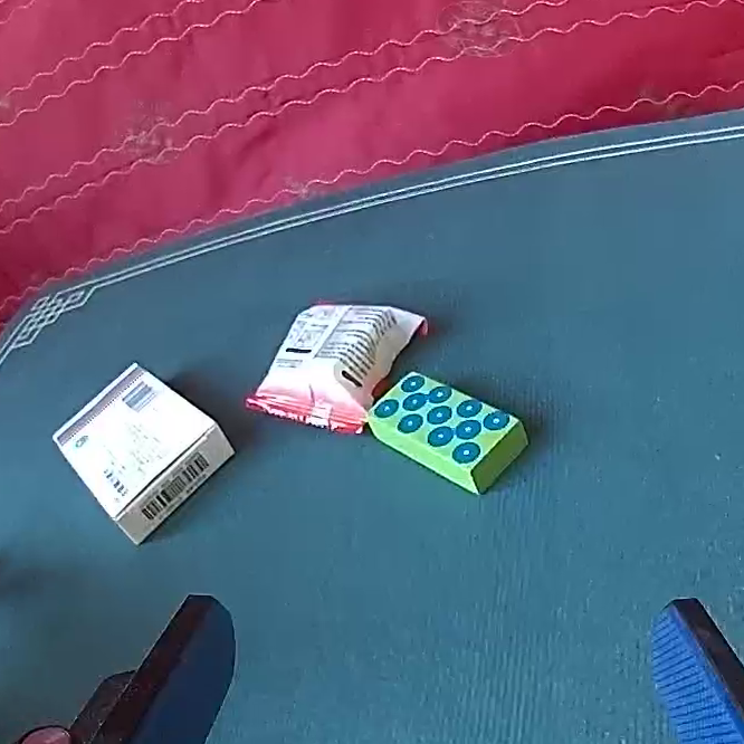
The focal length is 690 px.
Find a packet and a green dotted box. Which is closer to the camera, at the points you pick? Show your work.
Packet: at (334, 358), depth ≈ 29.1 cm
Green dotted box: at (434, 423), depth ≈ 26.0 cm
Depths: 26.0 < 29.1
Closer to the camera: green dotted box
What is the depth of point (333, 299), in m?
0.38
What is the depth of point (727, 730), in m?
0.08
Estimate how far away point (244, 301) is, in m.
0.41
